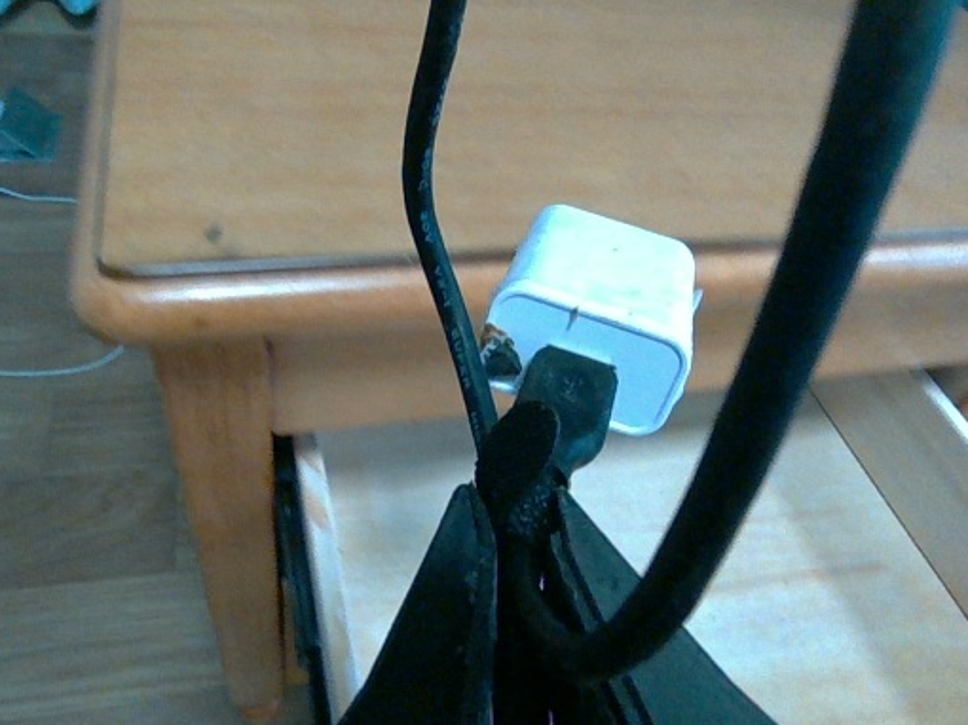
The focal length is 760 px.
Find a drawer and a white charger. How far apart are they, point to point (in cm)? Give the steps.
Drawer: pixel (870, 608), depth: about 41.0 cm
White charger: pixel (600, 287), depth: about 12.5 cm
Gap across the image: about 25.6 cm
Depth gap = 41.0 - 12.5 = 28.5 cm
Straight-line distance = sqrt(gap across the image^2 + depth gap^2) = sqrt(25.6^2 + 28.5^2) = 38.3 cm
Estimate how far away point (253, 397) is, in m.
0.266
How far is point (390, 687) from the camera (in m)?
0.062
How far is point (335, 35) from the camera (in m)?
0.321
